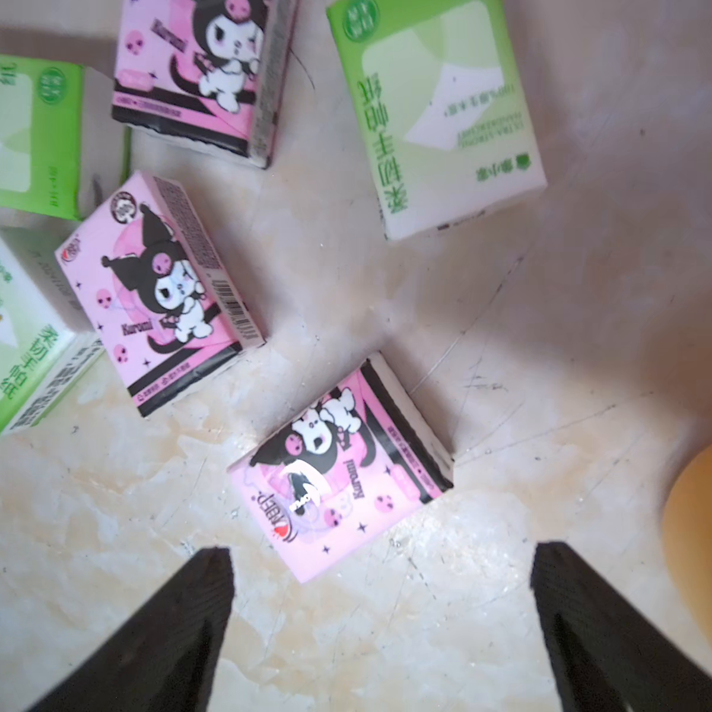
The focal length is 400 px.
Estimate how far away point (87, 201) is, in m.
0.158
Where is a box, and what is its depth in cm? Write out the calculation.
Position in the image: (427, 53)
Edges: (359, 123), (520, 83)
Apparent size = √((520 - 359)² + (123 - 83)²) = 166 px
Actual size ≈ 5.0 cm
Distance from the camera = focal length · actual size / apparent size = 400 · 5.0 / 166 = 12.0 cm
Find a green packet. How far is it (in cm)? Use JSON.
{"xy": [24, 142], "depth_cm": 15.2}
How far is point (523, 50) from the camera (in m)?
0.142
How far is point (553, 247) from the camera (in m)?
0.149
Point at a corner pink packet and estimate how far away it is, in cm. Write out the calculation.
Position in the image: (138, 260)
Edges: (91, 321), (217, 253)
Apparent size = √((217 - 91)² + (321 - 253)²) = 143 px
Actual size ≈ 5.5 cm
Distance from the camera = focal length · actual size / apparent size = 400 · 5.5 / 143 = 15.4 cm
